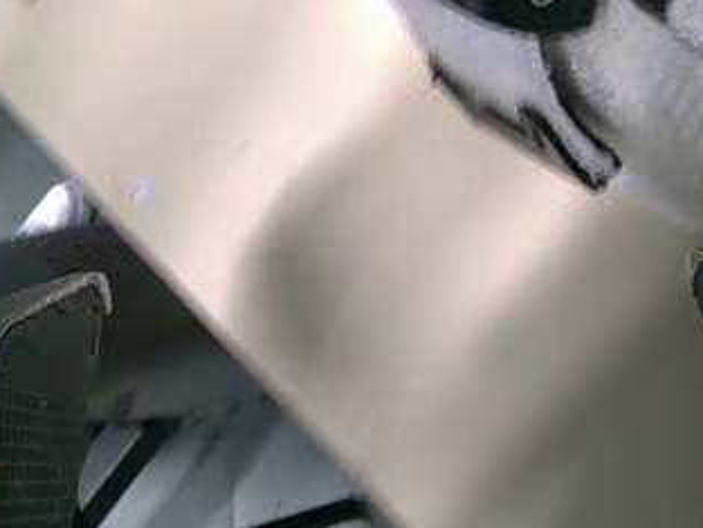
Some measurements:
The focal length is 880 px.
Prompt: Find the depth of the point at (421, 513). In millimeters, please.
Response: 125 millimeters

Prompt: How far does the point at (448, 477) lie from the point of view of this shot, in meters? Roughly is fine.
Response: 0.12 meters

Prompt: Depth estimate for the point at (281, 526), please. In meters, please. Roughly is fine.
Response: 0.87 meters

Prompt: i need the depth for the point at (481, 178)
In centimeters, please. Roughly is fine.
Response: 13 centimeters

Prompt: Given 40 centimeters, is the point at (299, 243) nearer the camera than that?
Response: Yes

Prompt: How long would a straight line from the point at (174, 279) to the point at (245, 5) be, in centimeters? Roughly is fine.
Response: 5 centimeters

